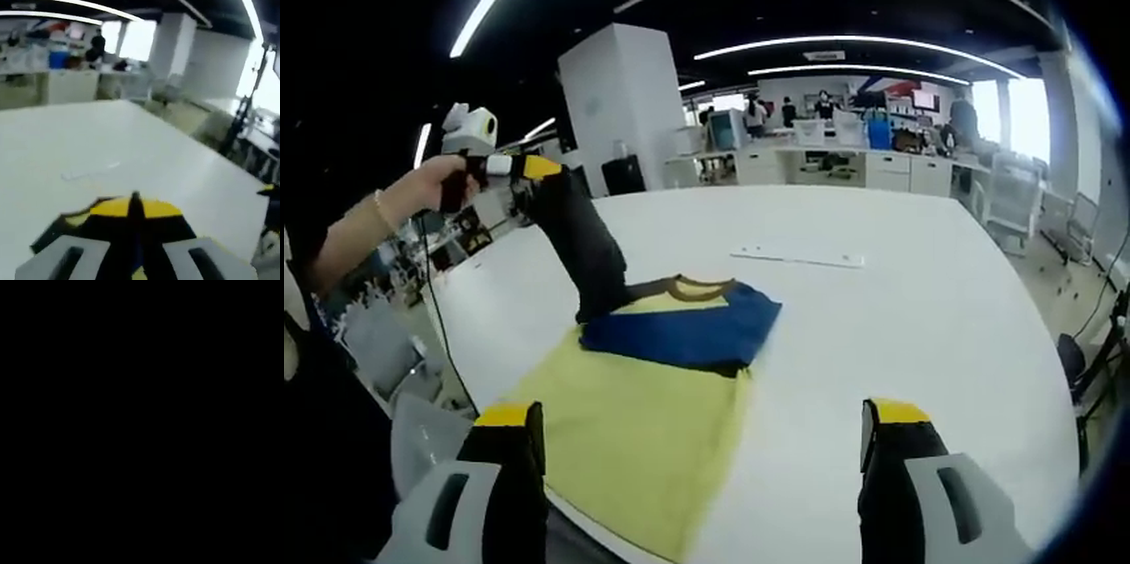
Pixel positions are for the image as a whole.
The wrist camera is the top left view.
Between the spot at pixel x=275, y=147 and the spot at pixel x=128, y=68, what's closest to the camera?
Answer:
the spot at pixel x=275, y=147
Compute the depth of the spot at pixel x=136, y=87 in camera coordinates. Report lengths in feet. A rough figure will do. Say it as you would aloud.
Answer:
nine feet
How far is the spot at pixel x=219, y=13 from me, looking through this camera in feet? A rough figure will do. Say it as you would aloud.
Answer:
ten feet
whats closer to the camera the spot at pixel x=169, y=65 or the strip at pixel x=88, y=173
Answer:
the strip at pixel x=88, y=173
